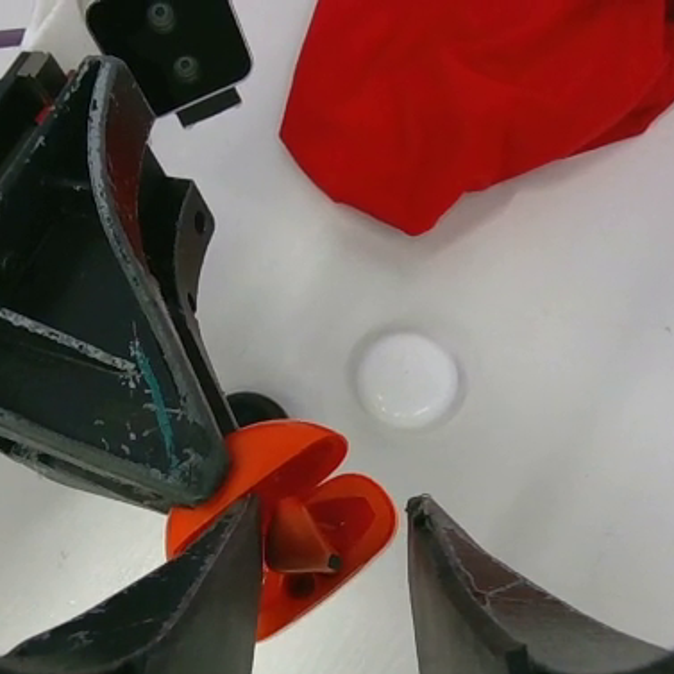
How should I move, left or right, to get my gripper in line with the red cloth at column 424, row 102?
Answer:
Right
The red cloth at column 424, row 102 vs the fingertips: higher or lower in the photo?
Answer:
Higher
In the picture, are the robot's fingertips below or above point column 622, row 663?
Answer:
Above
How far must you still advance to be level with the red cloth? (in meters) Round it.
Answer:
0.27 m
